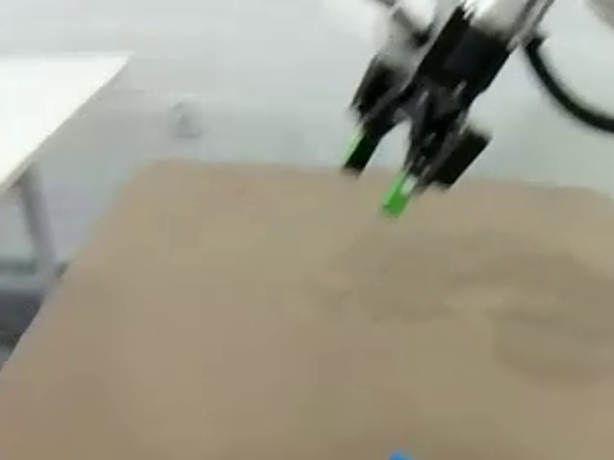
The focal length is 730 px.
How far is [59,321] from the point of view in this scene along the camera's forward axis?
0.620 metres

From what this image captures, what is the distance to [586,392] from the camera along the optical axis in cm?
55.3

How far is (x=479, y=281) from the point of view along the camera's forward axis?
68.6 centimetres

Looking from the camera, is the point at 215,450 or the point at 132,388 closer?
the point at 215,450

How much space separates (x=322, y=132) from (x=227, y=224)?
1132 millimetres

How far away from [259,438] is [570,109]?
1.203 feet

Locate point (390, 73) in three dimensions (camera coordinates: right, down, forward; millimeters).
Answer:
(70, -131, 598)

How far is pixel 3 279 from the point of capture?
2184 mm

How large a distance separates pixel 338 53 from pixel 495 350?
50.27 inches

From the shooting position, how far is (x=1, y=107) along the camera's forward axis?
1.110 meters

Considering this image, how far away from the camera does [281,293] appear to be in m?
0.661

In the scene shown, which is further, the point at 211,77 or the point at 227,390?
the point at 211,77

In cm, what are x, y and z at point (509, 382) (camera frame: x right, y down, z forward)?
(16.4, 11.9, 56.3)

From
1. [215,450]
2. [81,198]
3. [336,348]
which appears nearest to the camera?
[215,450]

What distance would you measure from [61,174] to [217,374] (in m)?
1.623

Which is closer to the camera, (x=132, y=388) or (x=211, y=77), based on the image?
(x=132, y=388)

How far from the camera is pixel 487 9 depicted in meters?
0.517

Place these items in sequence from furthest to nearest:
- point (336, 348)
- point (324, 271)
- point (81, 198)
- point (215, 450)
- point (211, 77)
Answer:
point (81, 198) > point (211, 77) > point (324, 271) > point (336, 348) > point (215, 450)

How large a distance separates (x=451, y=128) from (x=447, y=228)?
0.759ft

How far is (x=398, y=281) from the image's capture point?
26.93 inches

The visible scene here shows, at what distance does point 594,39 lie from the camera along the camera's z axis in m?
1.608

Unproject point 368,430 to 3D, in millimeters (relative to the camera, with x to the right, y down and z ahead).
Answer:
(46, 145, 517)

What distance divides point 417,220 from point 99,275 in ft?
1.106
